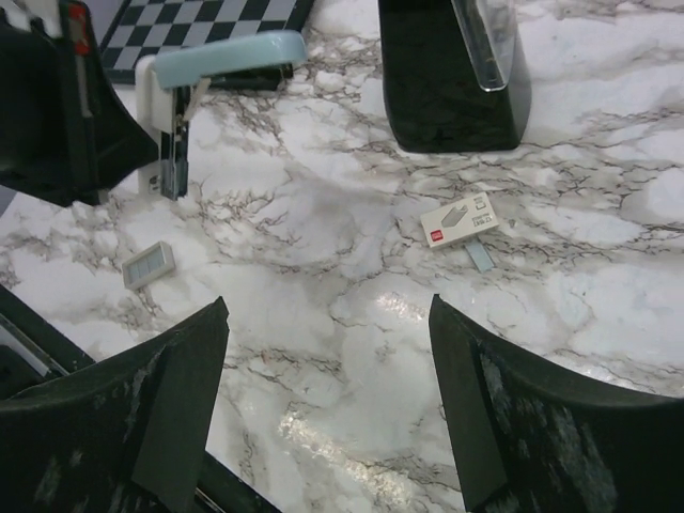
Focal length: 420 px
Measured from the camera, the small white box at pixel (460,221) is 325mm away.
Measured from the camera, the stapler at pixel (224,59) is 241mm away.
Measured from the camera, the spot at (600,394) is 68mm away.
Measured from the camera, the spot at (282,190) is 413mm away.
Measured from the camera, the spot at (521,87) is 319mm away.
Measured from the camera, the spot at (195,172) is 463mm away.
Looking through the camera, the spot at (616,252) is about 294mm away.
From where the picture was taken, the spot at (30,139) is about 191mm away.
